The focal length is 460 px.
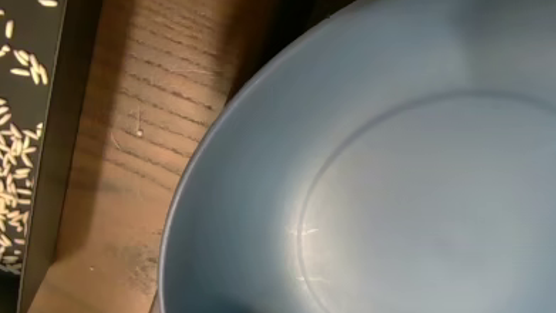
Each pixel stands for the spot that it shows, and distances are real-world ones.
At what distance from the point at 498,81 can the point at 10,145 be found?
177 millimetres

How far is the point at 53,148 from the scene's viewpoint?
0.486 feet

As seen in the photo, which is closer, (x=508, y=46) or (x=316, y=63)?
(x=316, y=63)

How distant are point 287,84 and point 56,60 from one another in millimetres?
66

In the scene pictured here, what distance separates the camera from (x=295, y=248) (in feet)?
0.594

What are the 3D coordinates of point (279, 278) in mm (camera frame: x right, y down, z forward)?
(0, 49, 183)

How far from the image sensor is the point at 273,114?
0.434ft

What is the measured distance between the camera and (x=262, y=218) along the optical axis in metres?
0.169

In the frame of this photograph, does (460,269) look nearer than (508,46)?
No

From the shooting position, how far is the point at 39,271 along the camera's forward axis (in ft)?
0.556

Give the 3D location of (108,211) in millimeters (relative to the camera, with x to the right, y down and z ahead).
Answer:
(-69, 22, 184)

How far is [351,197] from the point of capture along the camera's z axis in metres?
0.174

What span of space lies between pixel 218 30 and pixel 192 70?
0.054 feet

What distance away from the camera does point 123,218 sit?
0.184 metres

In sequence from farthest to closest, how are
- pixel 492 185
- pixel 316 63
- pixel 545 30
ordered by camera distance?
1. pixel 492 185
2. pixel 545 30
3. pixel 316 63

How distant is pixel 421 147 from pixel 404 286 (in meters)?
0.060

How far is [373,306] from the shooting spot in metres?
0.192

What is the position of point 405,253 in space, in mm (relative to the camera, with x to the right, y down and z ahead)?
(50, 38, 182)

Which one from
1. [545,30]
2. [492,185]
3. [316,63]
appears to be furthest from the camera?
[492,185]

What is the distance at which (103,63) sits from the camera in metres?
0.161

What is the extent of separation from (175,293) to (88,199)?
0.066 metres
